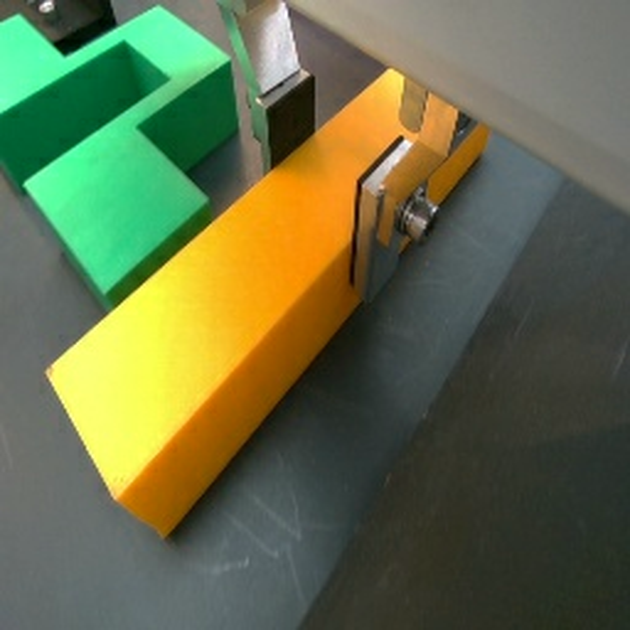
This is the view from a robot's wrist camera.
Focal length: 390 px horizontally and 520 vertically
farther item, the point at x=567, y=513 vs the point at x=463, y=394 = point at x=463, y=394
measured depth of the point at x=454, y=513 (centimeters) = 9.7
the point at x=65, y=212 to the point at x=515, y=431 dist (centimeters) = 15.9
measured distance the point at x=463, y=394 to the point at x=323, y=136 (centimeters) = 8.4
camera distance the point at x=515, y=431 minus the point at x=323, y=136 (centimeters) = -4.0
